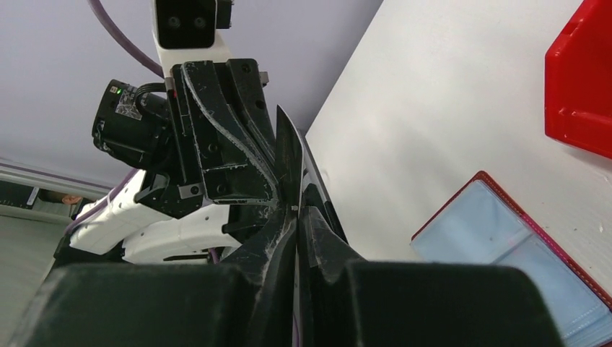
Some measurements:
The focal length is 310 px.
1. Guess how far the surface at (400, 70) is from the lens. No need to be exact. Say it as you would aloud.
four hundred forty-eight millimetres
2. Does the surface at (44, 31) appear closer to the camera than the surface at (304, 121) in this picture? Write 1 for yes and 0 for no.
1
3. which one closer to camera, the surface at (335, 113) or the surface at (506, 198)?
the surface at (506, 198)
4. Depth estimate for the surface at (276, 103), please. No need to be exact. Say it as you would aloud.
six hundred seventy-eight millimetres
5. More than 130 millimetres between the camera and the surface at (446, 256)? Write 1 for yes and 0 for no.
1
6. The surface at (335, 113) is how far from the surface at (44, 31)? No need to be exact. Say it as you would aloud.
five hundred seventeen millimetres
